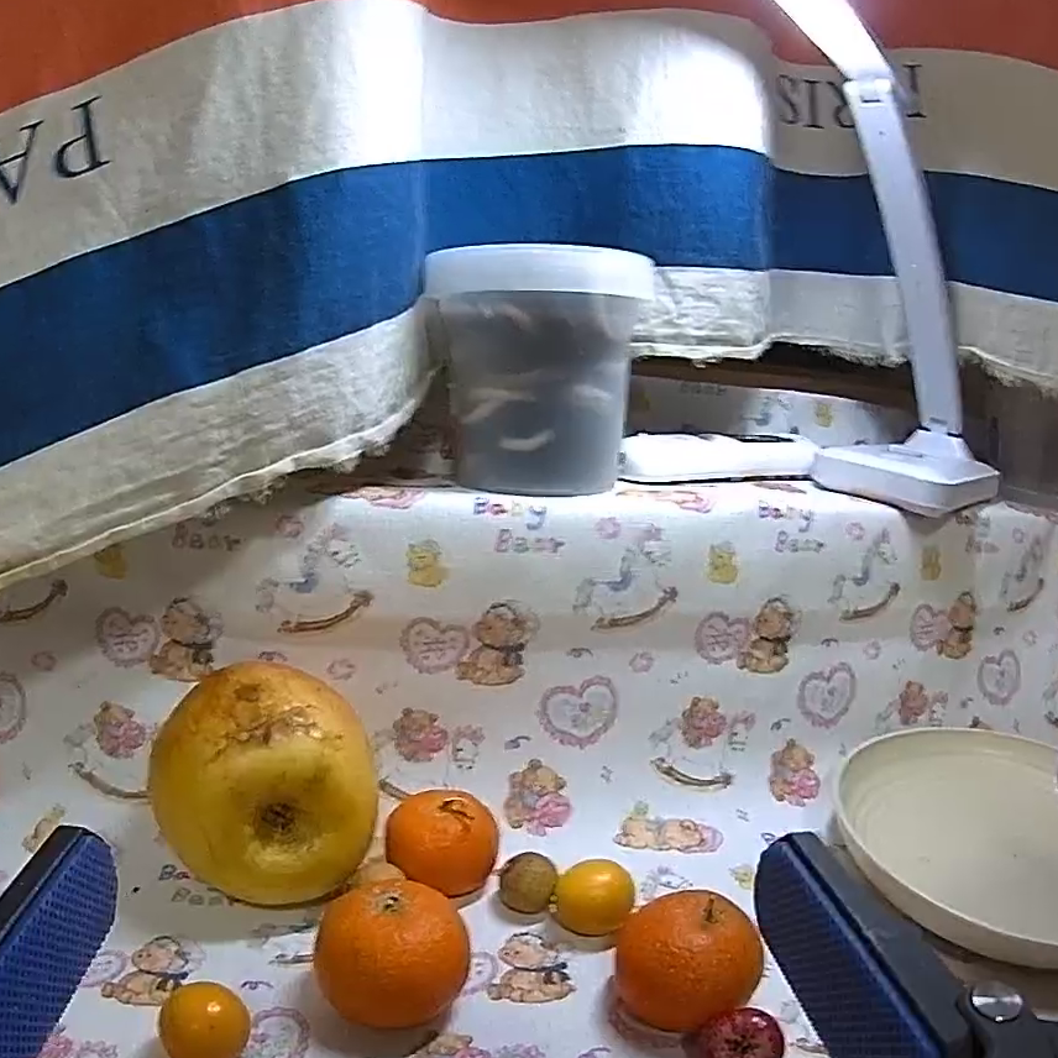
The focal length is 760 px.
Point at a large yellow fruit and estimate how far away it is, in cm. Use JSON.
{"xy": [265, 779], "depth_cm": 24.4}
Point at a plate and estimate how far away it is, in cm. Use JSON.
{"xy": [959, 823], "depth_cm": 29.1}
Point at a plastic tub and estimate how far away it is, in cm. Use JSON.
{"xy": [533, 321], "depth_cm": 29.5}
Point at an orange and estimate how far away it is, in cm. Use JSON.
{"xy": [388, 957], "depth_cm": 20.5}
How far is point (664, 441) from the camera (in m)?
0.362
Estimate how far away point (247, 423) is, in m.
0.262
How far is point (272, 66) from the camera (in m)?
0.227
